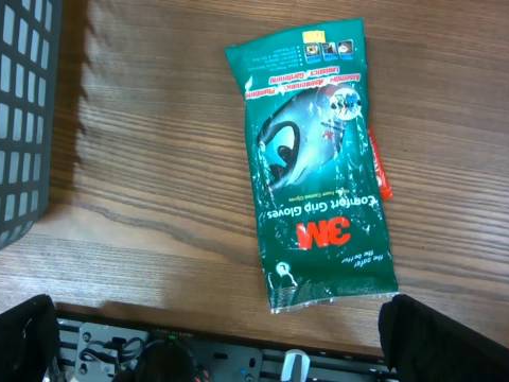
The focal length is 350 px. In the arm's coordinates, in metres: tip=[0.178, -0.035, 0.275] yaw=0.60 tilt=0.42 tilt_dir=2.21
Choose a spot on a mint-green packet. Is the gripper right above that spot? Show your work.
Mint-green packet: pixel (300, 68)
Spot straight below the gripper: (229, 211)
Offset right in the picture ≈ 0.070 m
Offset up in the picture ≈ 0.146 m
Picture right, in the arm's axes = (cos(yaw), sin(yaw)) = (cos(0.60), sin(0.60)) = (0.825, 0.565)
Picture up, in the arm's axes = (-sin(yaw), cos(yaw)) = (-0.565, 0.825)
Move = offset right × picture right + offset up × picture up = 0.070 × (0.825, 0.565) + 0.146 × (-0.565, 0.825) = (-0.025, 0.160) m
Target = tip + move = (0.178, -0.035) + (-0.025, 0.160) = (0.153, 0.125) m
Distance to move = √((-0.025)² + 0.160²) = 0.162 m
Lined up (within 0.02 m)? 0.162 ≥ 0.02, so no
